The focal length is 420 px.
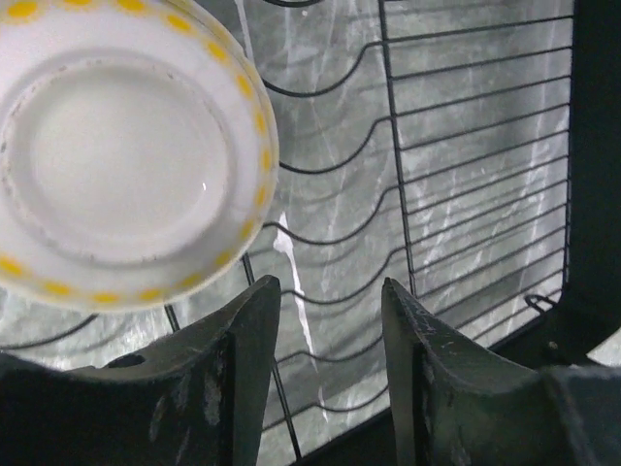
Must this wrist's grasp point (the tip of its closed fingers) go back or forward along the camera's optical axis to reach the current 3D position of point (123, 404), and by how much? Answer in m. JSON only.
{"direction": "back", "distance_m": 0.099}

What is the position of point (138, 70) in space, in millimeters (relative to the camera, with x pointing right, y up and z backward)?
(-64, 61, -162)

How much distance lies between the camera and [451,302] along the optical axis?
11.58 inches

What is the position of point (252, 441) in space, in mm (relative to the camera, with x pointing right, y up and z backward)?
(-16, -57, -116)

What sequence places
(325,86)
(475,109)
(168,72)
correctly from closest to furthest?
(168,72)
(325,86)
(475,109)

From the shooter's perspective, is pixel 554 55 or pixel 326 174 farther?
pixel 554 55

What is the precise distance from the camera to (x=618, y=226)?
0.26 m

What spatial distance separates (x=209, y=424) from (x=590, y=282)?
313 mm

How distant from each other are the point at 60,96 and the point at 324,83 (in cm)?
11.5

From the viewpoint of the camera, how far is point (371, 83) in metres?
0.23

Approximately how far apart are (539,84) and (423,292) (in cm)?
16.8

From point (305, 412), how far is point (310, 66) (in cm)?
19.9

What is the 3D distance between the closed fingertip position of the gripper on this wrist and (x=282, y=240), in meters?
0.08

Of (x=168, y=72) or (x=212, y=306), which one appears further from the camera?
(x=212, y=306)

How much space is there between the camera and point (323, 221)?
0.764 feet

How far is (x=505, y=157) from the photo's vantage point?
0.28 meters

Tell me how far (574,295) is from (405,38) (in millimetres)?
234

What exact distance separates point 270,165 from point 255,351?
9.7 centimetres

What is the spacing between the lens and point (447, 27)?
0.781ft

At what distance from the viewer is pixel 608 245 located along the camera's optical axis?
273 millimetres

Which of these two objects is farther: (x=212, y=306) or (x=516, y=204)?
(x=516, y=204)

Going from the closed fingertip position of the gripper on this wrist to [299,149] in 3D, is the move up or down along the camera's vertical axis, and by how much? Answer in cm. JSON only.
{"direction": "up", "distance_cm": 6.1}

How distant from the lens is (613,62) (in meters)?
0.24

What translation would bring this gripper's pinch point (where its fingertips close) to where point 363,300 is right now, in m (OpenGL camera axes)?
(0.026, -0.023, -0.109)

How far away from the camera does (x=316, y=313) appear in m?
0.24

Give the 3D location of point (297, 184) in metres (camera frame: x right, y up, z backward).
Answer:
(-0.006, 0.025, -0.221)

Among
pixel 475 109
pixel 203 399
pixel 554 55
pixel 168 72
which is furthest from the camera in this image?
pixel 554 55
